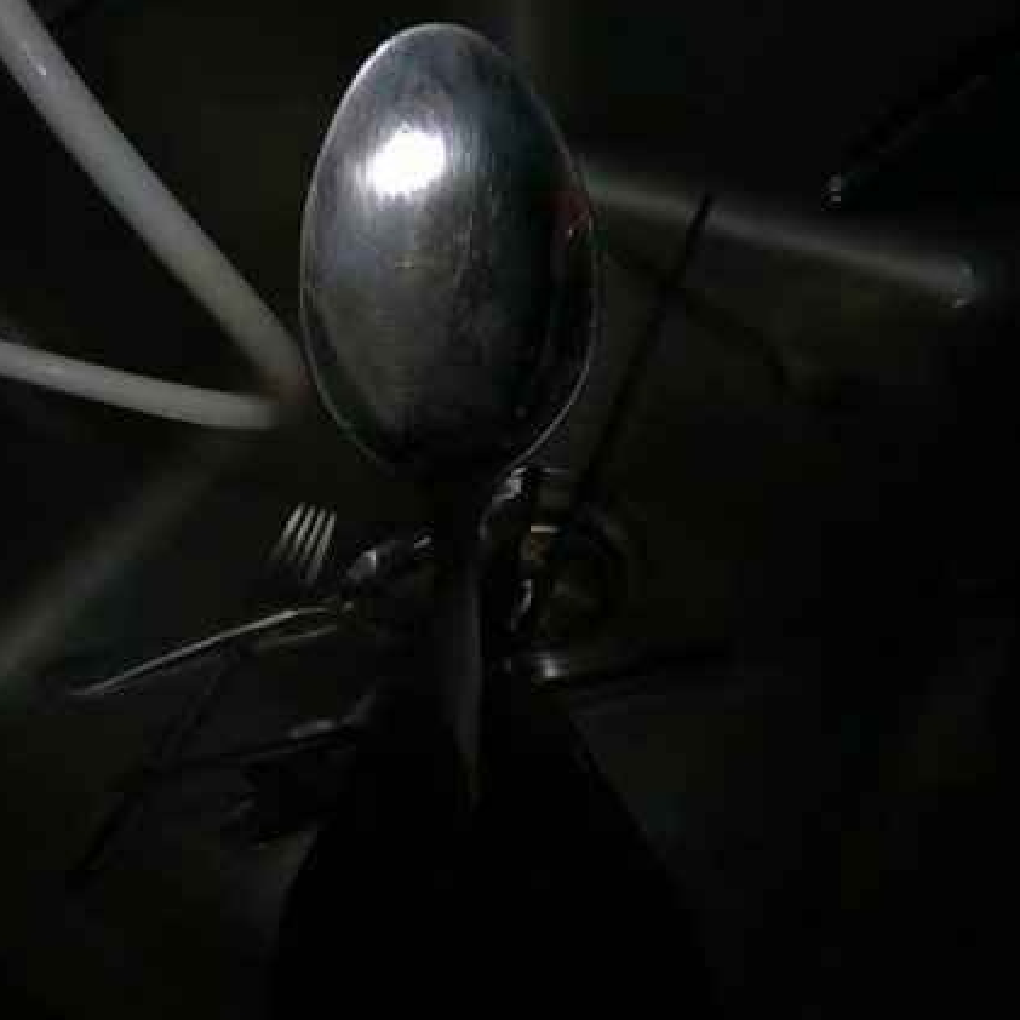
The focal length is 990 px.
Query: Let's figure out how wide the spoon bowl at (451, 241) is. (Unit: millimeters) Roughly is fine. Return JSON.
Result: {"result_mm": 37}
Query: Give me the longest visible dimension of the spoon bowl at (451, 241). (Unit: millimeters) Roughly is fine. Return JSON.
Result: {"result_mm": 54}
